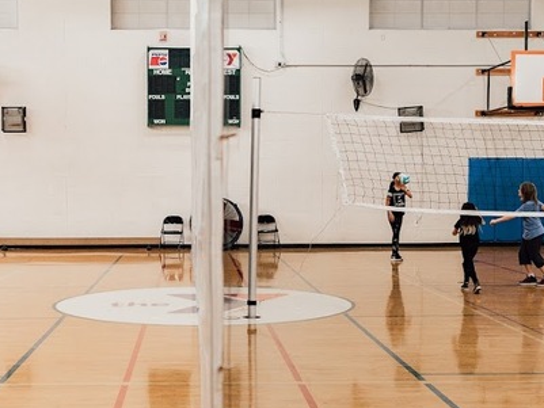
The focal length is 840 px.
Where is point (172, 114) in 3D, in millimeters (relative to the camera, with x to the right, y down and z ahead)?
(-1971, -1760, 16517)

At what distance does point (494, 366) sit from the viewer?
6335 millimetres

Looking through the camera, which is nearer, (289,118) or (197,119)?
(197,119)

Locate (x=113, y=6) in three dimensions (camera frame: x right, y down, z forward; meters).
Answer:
(-3.19, -3.95, 16.72)

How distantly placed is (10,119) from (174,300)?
8217mm

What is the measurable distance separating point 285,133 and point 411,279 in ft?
18.3

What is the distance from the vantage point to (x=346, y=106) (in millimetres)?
16949

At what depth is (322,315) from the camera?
8.65m

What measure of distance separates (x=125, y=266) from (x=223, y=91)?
12.0m

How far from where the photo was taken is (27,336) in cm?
731

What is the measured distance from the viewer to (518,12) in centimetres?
1731

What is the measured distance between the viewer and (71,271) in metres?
12.8

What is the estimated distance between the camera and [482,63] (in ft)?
56.5

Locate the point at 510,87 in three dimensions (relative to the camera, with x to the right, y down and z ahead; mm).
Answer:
(4248, -2074, 15449)

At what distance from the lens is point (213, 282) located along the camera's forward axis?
1.75 metres

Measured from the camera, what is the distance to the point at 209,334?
1.78 m

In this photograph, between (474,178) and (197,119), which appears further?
(474,178)

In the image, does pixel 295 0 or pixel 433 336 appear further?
pixel 295 0

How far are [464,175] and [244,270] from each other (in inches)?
231

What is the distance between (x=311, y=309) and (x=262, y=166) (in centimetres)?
809

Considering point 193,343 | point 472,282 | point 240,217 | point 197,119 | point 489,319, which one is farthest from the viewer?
point 240,217

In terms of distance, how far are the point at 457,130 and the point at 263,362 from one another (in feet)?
38.6

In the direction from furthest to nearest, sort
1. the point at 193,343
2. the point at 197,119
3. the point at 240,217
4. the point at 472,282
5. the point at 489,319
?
the point at 240,217
the point at 472,282
the point at 489,319
the point at 193,343
the point at 197,119
